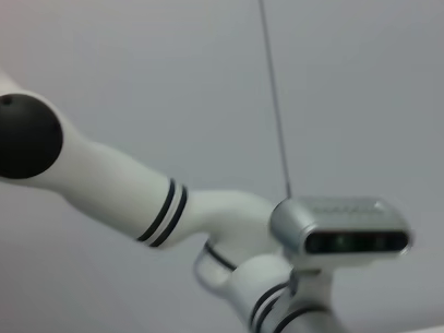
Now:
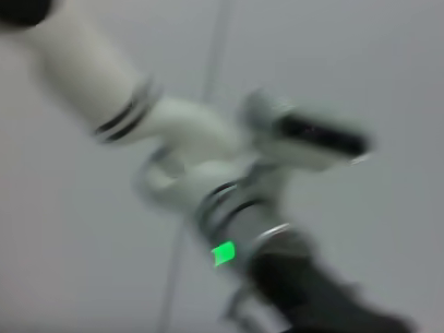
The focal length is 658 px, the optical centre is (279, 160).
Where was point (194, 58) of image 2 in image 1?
[251, 79]
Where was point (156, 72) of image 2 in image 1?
[220, 105]
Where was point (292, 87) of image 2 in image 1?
[353, 73]
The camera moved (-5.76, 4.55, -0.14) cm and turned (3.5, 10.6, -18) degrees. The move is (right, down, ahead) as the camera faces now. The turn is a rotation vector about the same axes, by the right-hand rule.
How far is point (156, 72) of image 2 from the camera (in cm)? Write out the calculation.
Same point in image 1: (220, 105)
Lens distortion: small
With the camera's turn undone = (220, 105) rotated by (-3.5, -10.6, 18) degrees = (111, 108)
Disparity in x = 111 - 156 = -45 px
Pixels from centre = 111 - 279 = -168 px
Depth = (focal length · move right - pixels from centre · move ahead) / disparity = (658 · (-5.76) - (-168) · (-0.14)) / (-45) = (-3790.08 - 23.52) / (-45) = -3813.6 / (-45) = 84.7 cm
